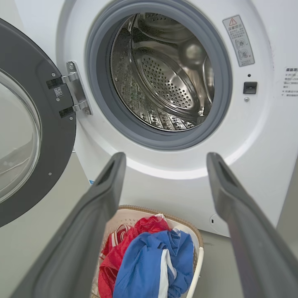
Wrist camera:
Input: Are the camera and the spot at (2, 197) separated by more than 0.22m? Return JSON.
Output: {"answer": true}
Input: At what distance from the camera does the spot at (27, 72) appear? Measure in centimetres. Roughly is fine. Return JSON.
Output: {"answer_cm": 44}
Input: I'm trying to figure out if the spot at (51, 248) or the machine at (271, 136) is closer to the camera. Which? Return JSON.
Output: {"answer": "spot at (51, 248)"}
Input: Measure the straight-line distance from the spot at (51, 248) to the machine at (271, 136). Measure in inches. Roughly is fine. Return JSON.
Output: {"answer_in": 16}
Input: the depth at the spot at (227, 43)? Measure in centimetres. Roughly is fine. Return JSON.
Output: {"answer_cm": 34}
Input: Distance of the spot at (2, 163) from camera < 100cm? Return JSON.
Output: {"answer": true}
